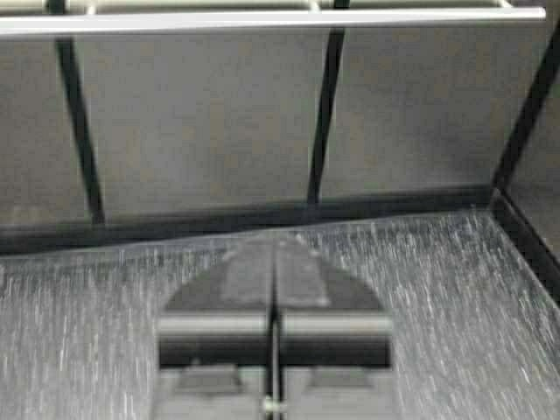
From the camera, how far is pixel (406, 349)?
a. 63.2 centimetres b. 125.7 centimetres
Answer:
b
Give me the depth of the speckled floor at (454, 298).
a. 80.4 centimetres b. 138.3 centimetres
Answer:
b
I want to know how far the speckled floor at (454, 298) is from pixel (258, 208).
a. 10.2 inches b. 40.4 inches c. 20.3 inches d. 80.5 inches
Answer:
c
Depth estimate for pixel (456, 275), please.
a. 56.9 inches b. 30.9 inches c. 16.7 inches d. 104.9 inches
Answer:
a
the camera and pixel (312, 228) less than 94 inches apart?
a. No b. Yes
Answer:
b
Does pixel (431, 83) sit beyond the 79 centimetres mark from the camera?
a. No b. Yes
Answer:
b
